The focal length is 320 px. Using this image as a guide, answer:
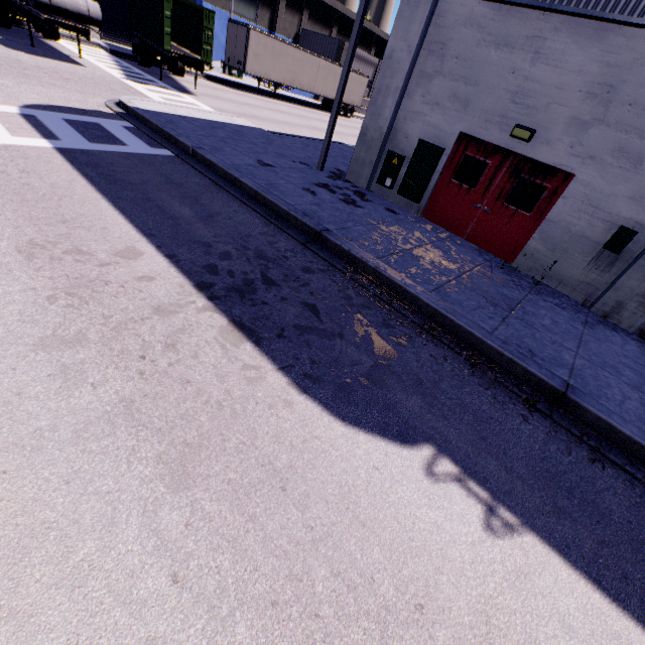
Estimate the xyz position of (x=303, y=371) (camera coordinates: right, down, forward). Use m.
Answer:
(-0.22, 0.58, 3.85)

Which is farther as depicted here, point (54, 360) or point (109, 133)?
point (109, 133)

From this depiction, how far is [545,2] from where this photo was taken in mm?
6680

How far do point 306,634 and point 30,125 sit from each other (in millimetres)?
10690

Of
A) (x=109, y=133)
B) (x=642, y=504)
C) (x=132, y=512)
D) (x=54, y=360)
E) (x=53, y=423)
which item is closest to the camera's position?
(x=132, y=512)

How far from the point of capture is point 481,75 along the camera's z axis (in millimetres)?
7945

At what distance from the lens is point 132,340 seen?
3479 mm

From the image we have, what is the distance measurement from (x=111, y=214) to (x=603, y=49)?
9.99 metres

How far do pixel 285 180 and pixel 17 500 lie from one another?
8.46 meters

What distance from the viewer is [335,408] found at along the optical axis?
3543 mm

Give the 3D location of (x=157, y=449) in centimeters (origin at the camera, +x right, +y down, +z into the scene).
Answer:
(-137, 106, 267)

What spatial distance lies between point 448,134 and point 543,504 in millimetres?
8939

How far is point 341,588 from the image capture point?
2.30 metres

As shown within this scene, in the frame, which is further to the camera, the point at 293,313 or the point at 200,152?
the point at 200,152

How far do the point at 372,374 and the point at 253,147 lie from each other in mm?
9761

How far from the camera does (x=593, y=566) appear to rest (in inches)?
117

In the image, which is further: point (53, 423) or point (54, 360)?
point (54, 360)

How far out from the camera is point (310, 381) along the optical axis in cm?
375

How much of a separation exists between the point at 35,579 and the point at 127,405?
126 cm

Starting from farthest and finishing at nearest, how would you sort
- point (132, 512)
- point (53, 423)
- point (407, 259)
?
1. point (407, 259)
2. point (53, 423)
3. point (132, 512)

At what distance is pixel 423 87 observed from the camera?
884 cm

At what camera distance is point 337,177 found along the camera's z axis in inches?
428

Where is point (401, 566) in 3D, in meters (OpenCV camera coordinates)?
(0.62, 1.91, 2.52)
